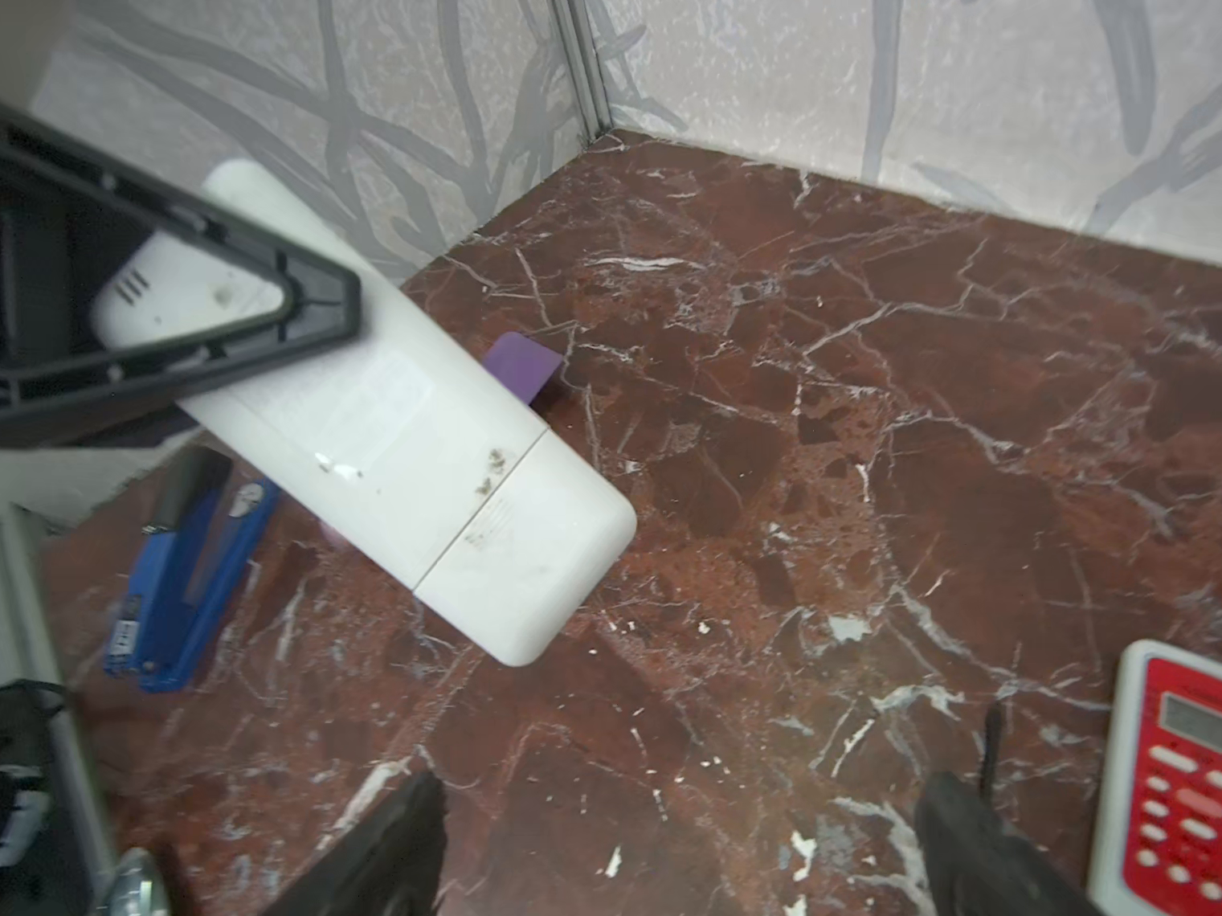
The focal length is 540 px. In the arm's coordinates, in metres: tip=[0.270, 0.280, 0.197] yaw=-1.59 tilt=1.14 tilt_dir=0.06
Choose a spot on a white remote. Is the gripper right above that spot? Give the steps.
White remote: at (423, 467)
Going straight down, the gripper lands at: (741, 885)
Error right in the picture ≈ -0.060 m
Error up in the picture ≈ 0.070 m
Picture right, in the arm's axes = (cos(yaw), sin(yaw)) = (cos(-1.59), sin(-1.59)) = (-0.019, -1.000)
Picture up, in the arm's axes = (-sin(yaw), cos(yaw)) = (1.000, -0.019)
Move = error right × picture right + error up × picture up = -0.060 × (-0.019, -1.000) + 0.070 × (1.000, -0.019) = (0.071, 0.059) m
Goal = tip + move = (0.270, 0.280) + (0.071, 0.059) = (0.341, 0.339) m
Length of the move = √(0.071² + 0.059²) = 0.092 m
Lined up (within 0.02 m)? 0.092 ≥ 0.02, so no
